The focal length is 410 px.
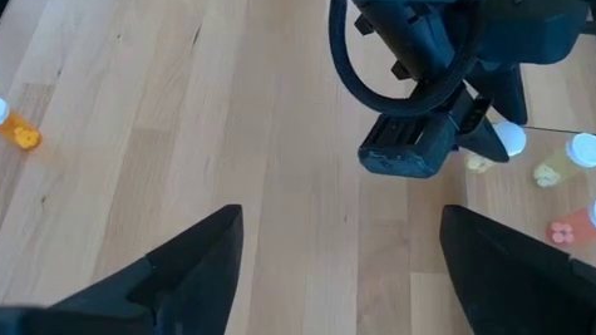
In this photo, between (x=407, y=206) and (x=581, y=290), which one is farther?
(x=407, y=206)

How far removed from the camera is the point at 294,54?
0.462m

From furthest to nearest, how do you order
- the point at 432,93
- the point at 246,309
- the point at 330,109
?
the point at 330,109, the point at 246,309, the point at 432,93

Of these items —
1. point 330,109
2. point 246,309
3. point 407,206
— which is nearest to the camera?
point 246,309

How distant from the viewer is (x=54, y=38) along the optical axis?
1.506 ft

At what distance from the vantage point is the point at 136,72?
44.4cm

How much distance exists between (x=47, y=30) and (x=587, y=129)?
0.617 meters

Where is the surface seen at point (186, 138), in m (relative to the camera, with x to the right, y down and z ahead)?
(-0.114, -0.030, 0.414)

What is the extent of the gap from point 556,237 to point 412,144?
20.3 centimetres

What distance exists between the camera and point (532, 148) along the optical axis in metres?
0.371

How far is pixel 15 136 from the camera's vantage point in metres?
0.384

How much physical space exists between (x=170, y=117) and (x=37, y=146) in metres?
0.133

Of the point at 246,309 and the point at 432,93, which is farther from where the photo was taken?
the point at 246,309

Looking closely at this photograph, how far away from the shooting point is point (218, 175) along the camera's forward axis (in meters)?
0.399

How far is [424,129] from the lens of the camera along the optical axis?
221 millimetres

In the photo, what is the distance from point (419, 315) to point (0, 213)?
1.284 feet

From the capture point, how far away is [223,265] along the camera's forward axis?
0.092m

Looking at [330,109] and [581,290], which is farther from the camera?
[330,109]

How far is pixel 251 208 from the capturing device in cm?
38.7

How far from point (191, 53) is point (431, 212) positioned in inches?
12.20

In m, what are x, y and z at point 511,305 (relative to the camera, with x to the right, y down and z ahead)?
(0.041, 0.026, 0.078)

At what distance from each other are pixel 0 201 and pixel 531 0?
45.0 cm

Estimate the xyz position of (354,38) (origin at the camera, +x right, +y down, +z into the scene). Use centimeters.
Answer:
(6.7, -15.3, 47.6)
